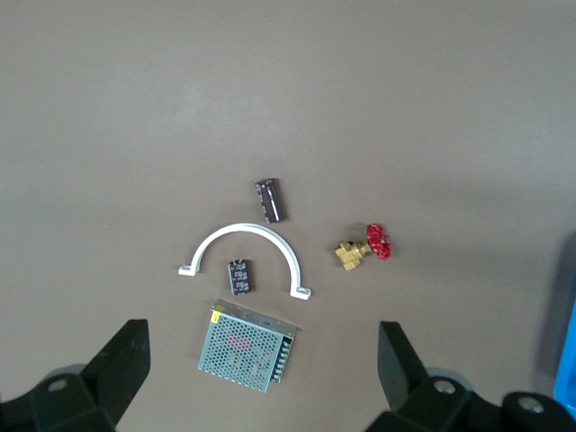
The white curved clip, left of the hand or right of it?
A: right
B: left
A
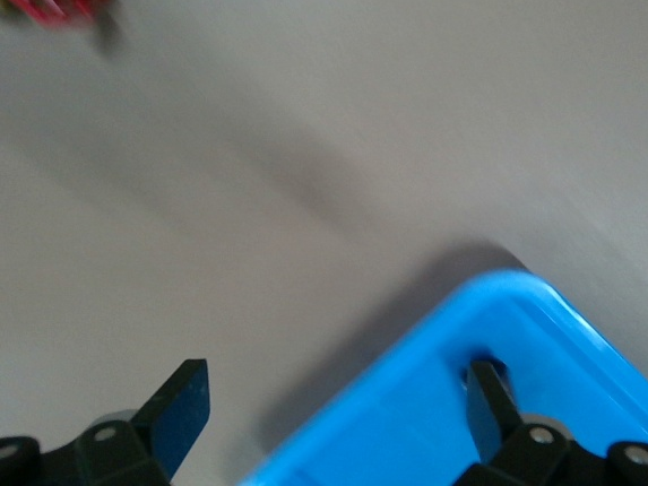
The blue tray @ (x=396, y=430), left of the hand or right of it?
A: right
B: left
A
